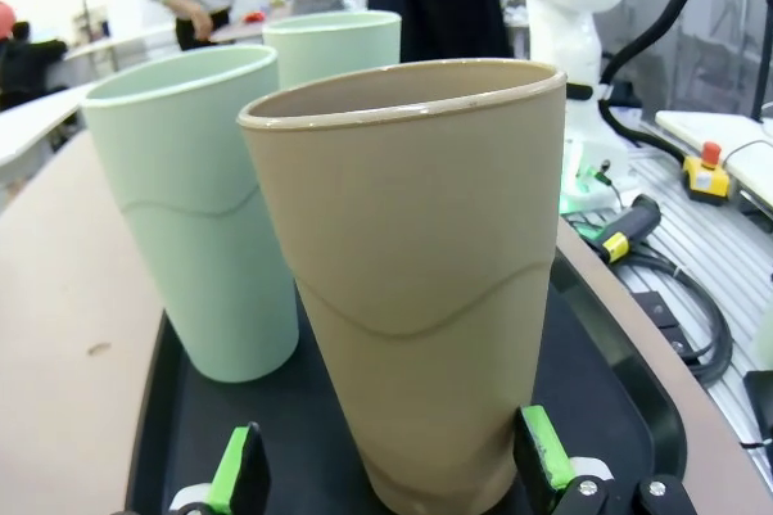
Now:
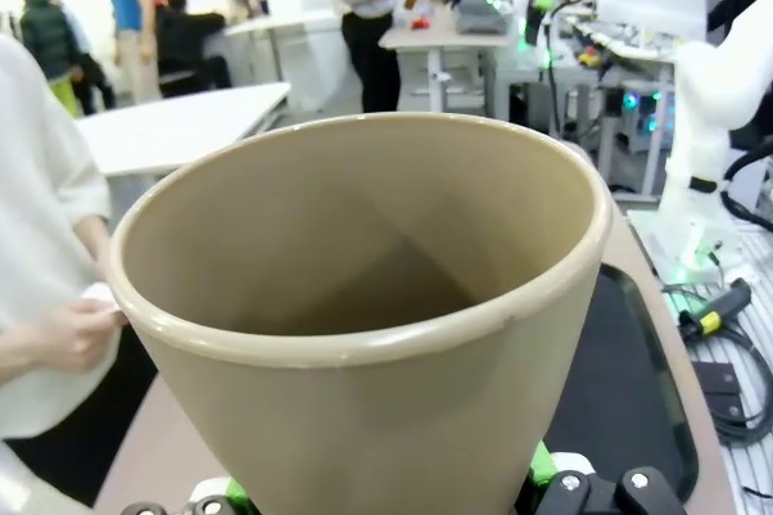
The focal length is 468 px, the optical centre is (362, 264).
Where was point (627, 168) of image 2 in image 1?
hidden
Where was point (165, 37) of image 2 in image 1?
[7, 69]
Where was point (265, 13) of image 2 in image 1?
[106, 36]
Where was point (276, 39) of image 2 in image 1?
[117, 59]
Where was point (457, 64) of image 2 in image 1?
hidden
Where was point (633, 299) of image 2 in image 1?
hidden
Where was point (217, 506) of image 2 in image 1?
on the gripper
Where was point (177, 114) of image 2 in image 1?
out of view
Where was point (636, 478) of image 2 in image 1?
on the gripper
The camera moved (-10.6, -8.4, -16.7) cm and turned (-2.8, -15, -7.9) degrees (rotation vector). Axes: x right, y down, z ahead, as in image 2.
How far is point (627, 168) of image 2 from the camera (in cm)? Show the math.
Same point in image 1: hidden, so can't triangulate
Depth ≈ 245.1 cm
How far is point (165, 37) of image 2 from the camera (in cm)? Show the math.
Same point in image 1: (7, 69)
Lens distortion: too large to triangulate
Depth ≈ 323.5 cm
